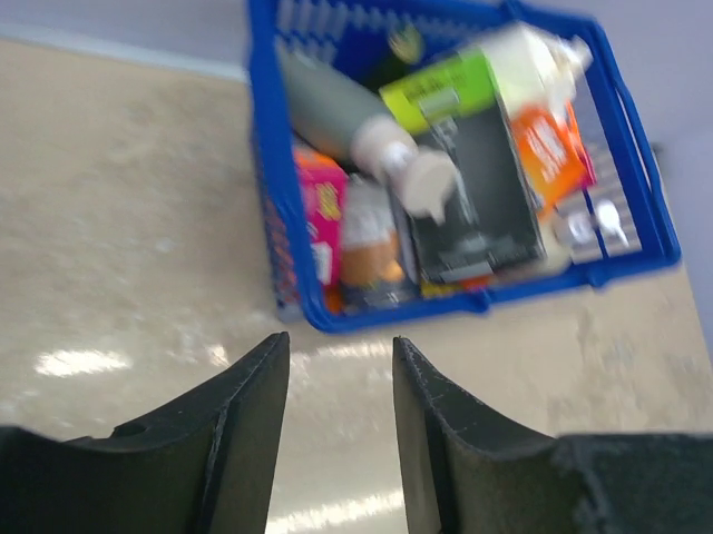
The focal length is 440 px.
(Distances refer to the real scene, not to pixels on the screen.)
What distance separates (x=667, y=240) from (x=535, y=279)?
0.586 feet

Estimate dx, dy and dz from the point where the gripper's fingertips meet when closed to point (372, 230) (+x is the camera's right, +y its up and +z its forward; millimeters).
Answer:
(16, 57, 208)

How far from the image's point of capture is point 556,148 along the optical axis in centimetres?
42.1

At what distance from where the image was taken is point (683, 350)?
2.358ft

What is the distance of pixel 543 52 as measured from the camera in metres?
0.409

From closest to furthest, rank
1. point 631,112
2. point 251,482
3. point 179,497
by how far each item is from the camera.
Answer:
1. point 179,497
2. point 251,482
3. point 631,112

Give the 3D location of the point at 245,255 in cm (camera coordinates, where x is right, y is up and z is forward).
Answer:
(-12.6, 1.6, 46.4)

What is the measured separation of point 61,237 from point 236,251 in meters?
0.159

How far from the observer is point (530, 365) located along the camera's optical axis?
58.2 centimetres

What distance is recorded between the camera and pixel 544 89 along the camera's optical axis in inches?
15.99

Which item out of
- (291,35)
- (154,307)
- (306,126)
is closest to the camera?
(306,126)

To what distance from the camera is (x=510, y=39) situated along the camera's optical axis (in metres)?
0.412

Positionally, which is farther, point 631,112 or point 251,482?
point 631,112

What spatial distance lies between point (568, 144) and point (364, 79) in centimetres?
21.0

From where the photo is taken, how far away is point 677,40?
0.544 metres

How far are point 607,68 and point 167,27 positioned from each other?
1.549 ft

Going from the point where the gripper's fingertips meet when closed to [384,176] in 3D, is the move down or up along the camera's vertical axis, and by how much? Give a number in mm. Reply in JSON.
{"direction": "up", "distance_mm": 93}

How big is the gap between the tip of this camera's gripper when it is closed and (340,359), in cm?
33.9

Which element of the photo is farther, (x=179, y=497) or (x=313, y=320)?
(x=313, y=320)

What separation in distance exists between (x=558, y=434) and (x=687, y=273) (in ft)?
1.517

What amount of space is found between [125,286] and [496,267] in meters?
0.340

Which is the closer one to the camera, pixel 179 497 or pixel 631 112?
pixel 179 497

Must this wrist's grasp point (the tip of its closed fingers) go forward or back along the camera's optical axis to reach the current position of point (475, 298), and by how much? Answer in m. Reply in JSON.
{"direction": "forward", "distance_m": 0.170}

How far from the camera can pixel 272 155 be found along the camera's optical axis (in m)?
0.280

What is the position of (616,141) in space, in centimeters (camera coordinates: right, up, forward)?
(27.3, 13.9, 46.3)

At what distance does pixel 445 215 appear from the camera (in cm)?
36.0

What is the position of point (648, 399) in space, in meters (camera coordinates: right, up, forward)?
(0.437, -0.198, 0.658)
